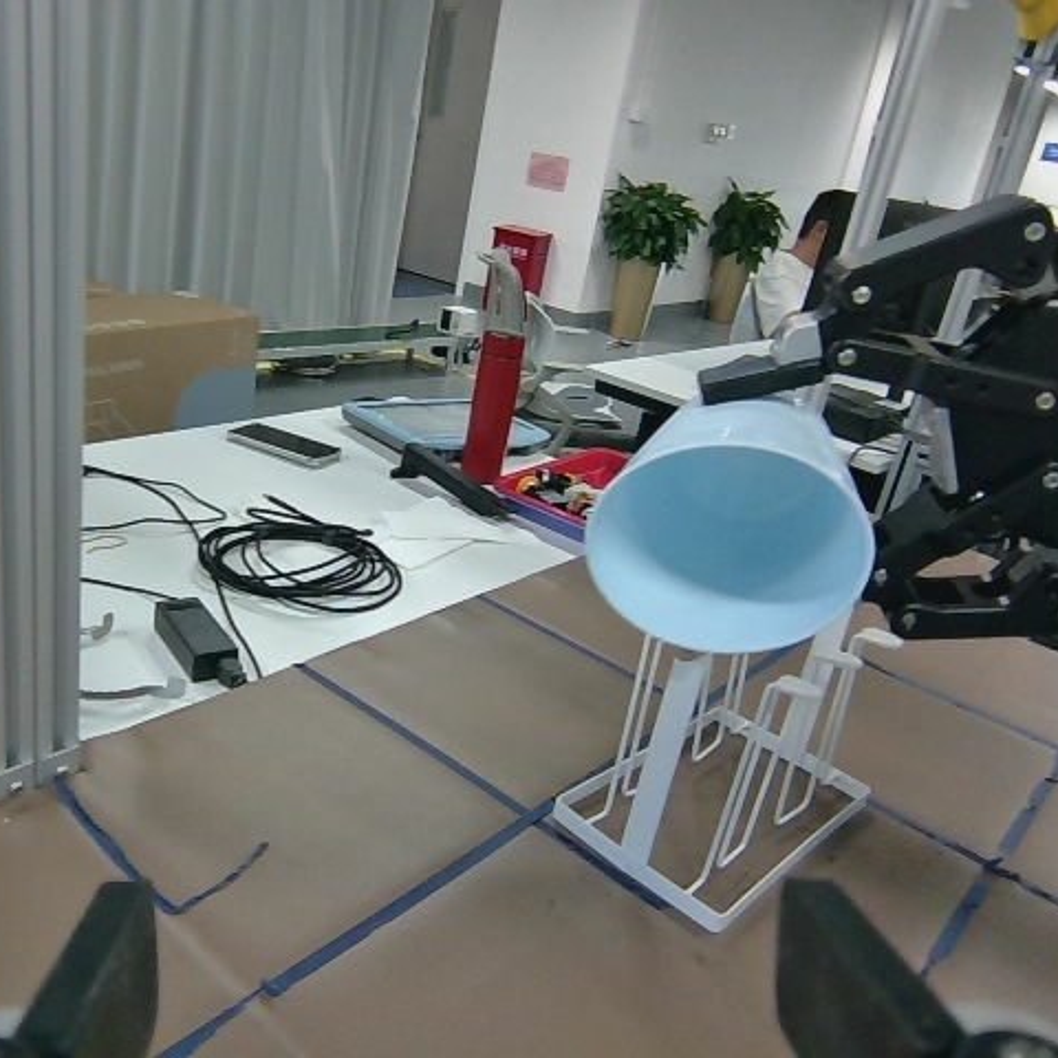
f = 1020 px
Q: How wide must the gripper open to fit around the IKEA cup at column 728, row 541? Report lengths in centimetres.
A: 9.7
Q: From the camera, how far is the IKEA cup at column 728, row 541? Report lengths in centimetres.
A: 38.7
